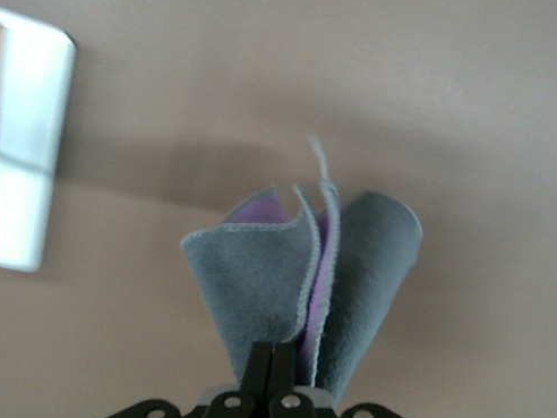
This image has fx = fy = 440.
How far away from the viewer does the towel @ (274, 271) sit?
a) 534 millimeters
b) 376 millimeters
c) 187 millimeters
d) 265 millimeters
c
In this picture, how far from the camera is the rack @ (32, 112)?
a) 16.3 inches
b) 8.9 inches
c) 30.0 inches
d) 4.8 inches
a
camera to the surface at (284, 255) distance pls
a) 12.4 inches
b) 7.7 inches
b
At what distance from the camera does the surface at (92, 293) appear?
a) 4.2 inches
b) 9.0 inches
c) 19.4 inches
c
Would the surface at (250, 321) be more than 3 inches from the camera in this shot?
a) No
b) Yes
b
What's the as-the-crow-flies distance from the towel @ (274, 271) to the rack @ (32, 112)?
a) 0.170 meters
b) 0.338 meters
b
